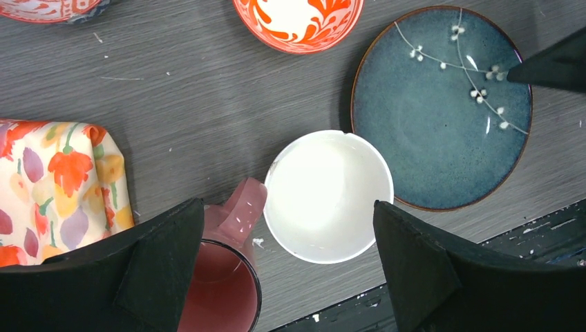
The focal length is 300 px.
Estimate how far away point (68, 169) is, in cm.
22.8
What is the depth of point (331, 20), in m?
0.278
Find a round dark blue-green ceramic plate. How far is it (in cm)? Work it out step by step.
Location: (442, 113)
Opposite edges: (393, 23), (496, 187)
Apparent size = √((496 − 393)² + (187 − 23)²) = 194 px
Physical size ≈ 21.7 cm
Distance = focal length × physical size / apparent size = 300 × 21.7 / 194 = 33.6 cm
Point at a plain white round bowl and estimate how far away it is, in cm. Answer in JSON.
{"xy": [328, 179], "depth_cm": 29.6}
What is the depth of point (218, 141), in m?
0.297
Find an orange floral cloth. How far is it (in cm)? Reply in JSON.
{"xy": [65, 209], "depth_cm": 23.3}
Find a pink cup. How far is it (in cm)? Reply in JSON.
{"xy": [222, 302], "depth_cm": 25.4}
